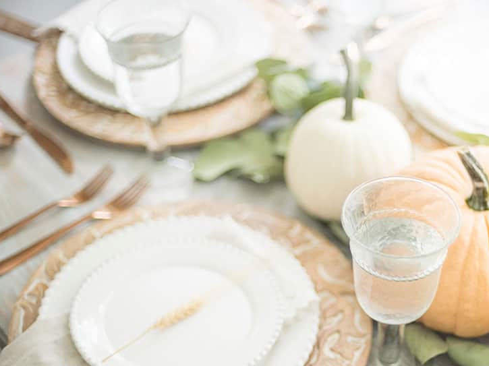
1. In this picture, how far from the camera is the clear glass goblet located at [398, 267]?
About 89.7 centimetres
2. The stacked white plate located at [193, 313] closer than the point at [325, 87]? (yes/no)
Yes
3. Depth reading at the point at [383, 346]?
About 101.5 centimetres
4. Roughly how far is the clear glass goblet located at [398, 267] from the point at [325, 87] in the actual scene?
About 38.4 centimetres
5. Not the pixel distance, the real one: how far is the stacked white plate located at [193, 313] from the point at [454, 137]?
About 37.1 centimetres
6. Tell me how far it is between the point at [383, 346] and the point at [363, 333].
About 2.5 centimetres
7. Tell me by how much the point at [454, 137] is farther from the camera than the point at [363, 333].
About 16.9 centimetres
